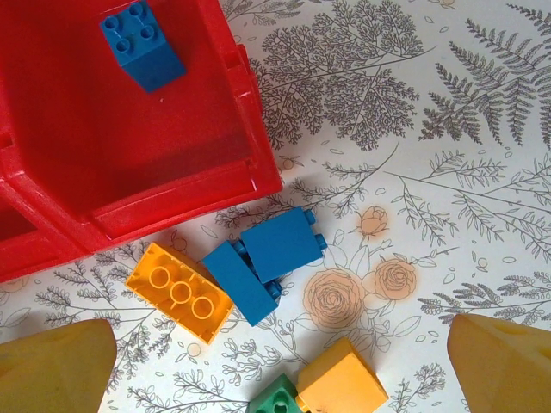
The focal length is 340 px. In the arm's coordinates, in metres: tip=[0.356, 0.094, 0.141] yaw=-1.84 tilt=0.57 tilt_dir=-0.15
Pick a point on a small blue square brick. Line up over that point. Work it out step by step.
Small blue square brick: at (255, 298)
Going straight down, the gripper lands at: (295, 285)
Offset right in the picture ≈ -0.022 m
Offset up in the picture ≈ -0.004 m
Picture right, in the arm's axes = (cos(yaw), sin(yaw)) = (cos(-1.84), sin(-1.84)) = (-0.266, -0.964)
Picture up, in the arm's axes = (-sin(yaw), cos(yaw)) = (0.964, -0.266)
Move = offset right · picture right + offset up · picture up = -0.022 · (-0.266, -0.964) + (-0.004) · (0.964, -0.266) = (0.002, 0.022) m
New position = tip + move = (0.356, 0.094) + (0.002, 0.022) = (0.358, 0.116) m
Distance to move = √(0.002² + 0.022²) = 0.022 m
Lined up already (within 0.02 m)? 0.022 ≥ 0.02, so no
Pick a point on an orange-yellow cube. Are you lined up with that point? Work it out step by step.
Orange-yellow cube: at (173, 283)
Going straight down, the gripper lands at: (295, 285)
Offset right in the picture ≈ -0.075 m
Offset up in the picture ≈ 0.003 m
Picture right, in the arm's axes = (cos(yaw), sin(yaw)) = (cos(-1.84), sin(-1.84)) = (-0.266, -0.964)
Picture up, in the arm's axes = (-sin(yaw), cos(yaw)) = (0.964, -0.266)
Move = offset right · picture right + offset up · picture up = -0.075 · (-0.266, -0.964) + 0.003 · (0.964, -0.266) = (0.023, 0.072) m
New position = tip + move = (0.356, 0.094) + (0.023, 0.072) = (0.379, 0.166) m
Distance to move = √(0.023² + 0.072²) = 0.076 m
Lined up (within 0.02 m)? 0.076 ≥ 0.02, so no
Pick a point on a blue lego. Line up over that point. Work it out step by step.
Blue lego: at (142, 51)
Going straight down, the gripper lands at: (295, 285)
Offset right in the picture ≈ -0.084 m
Offset up in the picture ≈ 0.140 m
Picture right, in the arm's axes = (cos(yaw), sin(yaw)) = (cos(-1.84), sin(-1.84)) = (-0.266, -0.964)
Picture up, in the arm's axes = (-sin(yaw), cos(yaw)) = (0.964, -0.266)
Move = offset right · picture right + offset up · picture up = -0.084 · (-0.266, -0.964) + 0.140 · (0.964, -0.266) = (0.157, 0.044) m
New position = tip + move = (0.356, 0.094) + (0.157, 0.044) = (0.513, 0.138) m
Distance to move = √(0.157² + 0.044²) = 0.163 m
Lined up already (within 0.02 m)? 0.163 ≥ 0.02, so no
